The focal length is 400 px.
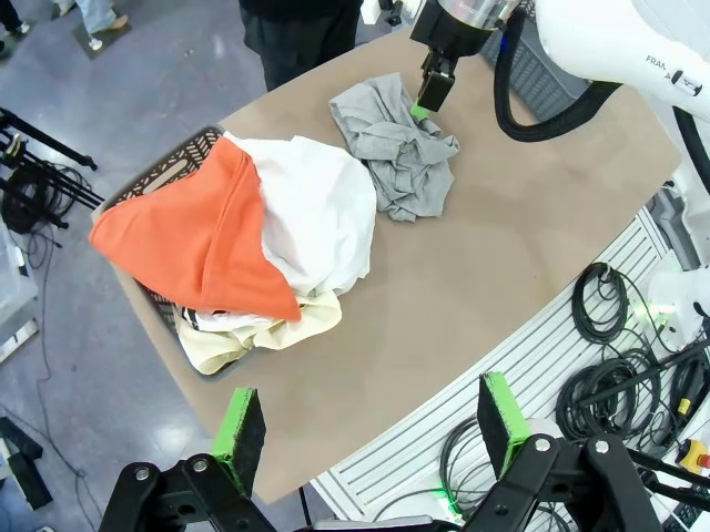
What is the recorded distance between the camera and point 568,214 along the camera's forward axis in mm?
682

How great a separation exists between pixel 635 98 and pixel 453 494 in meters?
1.001

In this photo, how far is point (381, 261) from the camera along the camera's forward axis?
0.643 meters

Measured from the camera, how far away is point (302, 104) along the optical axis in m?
0.678

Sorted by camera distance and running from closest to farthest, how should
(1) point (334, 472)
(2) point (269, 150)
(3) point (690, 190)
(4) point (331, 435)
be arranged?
(2) point (269, 150), (4) point (331, 435), (1) point (334, 472), (3) point (690, 190)

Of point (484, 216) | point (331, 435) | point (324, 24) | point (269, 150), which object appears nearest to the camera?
point (269, 150)

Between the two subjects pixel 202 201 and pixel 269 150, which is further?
pixel 269 150

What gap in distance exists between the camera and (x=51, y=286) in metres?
1.419

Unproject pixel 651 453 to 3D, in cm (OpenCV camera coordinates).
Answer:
(81.2, 51.0, 78.9)

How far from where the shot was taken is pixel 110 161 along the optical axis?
1523mm

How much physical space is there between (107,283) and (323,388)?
1286 millimetres

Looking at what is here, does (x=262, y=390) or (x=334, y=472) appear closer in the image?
(x=262, y=390)

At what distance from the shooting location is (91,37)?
5.108ft

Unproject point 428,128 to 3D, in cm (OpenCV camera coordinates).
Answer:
(12.7, -23.5, 64.5)

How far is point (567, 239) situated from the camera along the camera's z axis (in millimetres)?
674

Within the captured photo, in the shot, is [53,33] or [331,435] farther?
[53,33]

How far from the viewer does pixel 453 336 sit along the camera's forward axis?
63.2 cm

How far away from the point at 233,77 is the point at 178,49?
378 millimetres

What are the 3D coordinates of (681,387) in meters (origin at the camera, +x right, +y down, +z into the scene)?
(0.897, 0.330, 0.796)

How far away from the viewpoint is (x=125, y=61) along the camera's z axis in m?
1.610

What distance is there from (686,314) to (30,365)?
7.750ft

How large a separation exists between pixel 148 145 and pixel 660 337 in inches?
77.28

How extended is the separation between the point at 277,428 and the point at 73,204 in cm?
153.9
